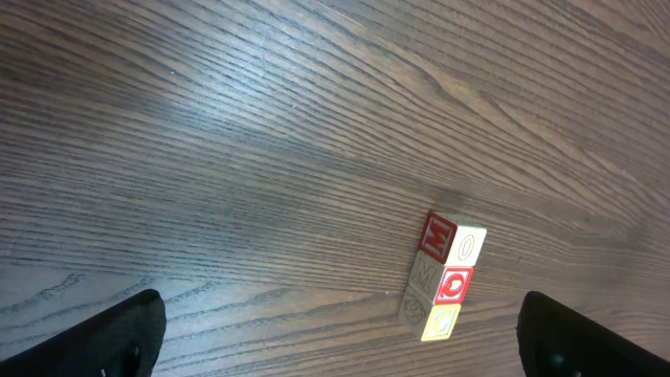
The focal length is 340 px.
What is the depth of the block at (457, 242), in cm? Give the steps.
Actual size ≈ 4.2 cm
Endpoints: (423, 231), (480, 250)
Size in the image = √((480 - 423)² + (250 - 231)²) = 60 px
Depth = focal length × actual size / size in the image = 340 × 4.2 / 60 = 23.8 cm
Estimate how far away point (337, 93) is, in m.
0.20
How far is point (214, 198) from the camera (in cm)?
18.3
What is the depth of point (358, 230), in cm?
23.2
